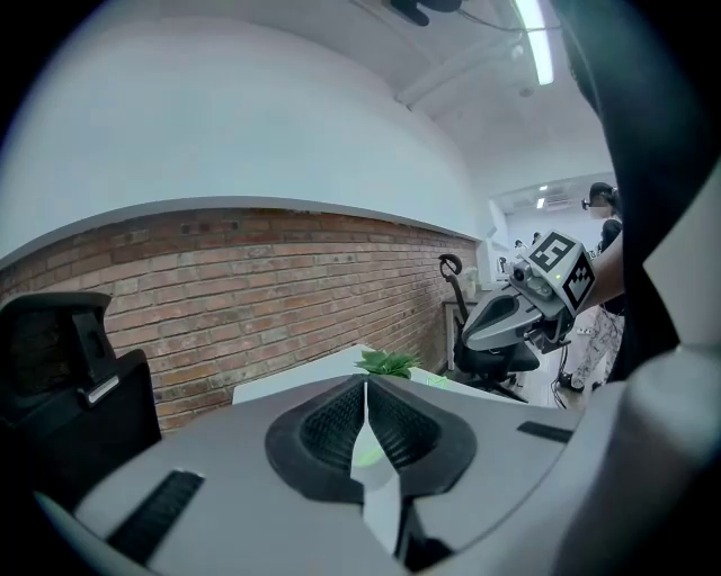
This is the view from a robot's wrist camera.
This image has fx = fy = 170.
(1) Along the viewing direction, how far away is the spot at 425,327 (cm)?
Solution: roughly 137.8 cm
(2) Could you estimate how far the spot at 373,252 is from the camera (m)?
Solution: roughly 1.035 m
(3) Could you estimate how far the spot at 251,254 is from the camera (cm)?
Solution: roughly 61.4 cm
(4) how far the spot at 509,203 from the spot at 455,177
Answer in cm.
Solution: roughly 219.5 cm
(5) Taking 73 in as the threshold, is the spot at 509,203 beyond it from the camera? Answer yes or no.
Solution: yes
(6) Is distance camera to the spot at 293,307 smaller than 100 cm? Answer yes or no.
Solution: yes
